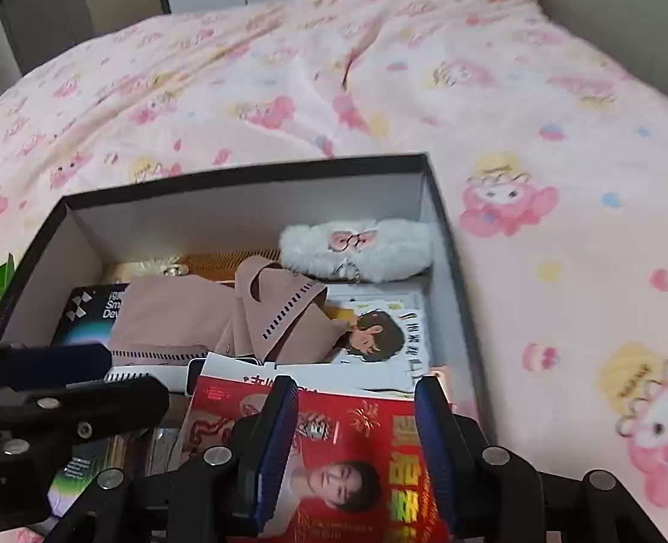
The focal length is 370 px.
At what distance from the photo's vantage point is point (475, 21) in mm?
492

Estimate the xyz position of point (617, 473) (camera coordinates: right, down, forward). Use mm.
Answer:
(155, 110, 136)

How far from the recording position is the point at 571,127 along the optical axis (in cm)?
29.5

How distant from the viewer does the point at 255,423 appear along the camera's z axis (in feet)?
0.299

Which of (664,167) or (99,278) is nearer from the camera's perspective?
(664,167)

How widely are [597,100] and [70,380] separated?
508 millimetres

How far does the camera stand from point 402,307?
232 mm

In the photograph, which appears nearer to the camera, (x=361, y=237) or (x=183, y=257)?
(x=361, y=237)

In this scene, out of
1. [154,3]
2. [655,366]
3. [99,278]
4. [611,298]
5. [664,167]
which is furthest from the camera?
[154,3]

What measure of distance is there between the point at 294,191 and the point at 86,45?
113.0cm

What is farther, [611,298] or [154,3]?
[154,3]

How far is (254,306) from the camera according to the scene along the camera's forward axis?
0.209 metres

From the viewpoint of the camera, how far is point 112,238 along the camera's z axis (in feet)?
0.925

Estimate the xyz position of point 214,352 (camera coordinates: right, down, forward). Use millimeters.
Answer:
(-71, 47, 206)

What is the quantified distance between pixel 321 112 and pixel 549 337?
349mm

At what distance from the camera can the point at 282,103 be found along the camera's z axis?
17.96 inches

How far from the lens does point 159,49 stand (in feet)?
2.167

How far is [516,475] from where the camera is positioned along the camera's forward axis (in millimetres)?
63

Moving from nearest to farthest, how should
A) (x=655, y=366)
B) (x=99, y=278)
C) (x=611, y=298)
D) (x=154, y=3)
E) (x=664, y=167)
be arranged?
(x=655, y=366)
(x=611, y=298)
(x=664, y=167)
(x=99, y=278)
(x=154, y=3)

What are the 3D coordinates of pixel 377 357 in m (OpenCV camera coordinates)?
(0.025, 0.050, 0.210)

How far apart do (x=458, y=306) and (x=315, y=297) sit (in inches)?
3.27

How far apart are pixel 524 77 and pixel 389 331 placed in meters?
0.374

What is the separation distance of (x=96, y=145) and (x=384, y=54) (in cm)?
46.0
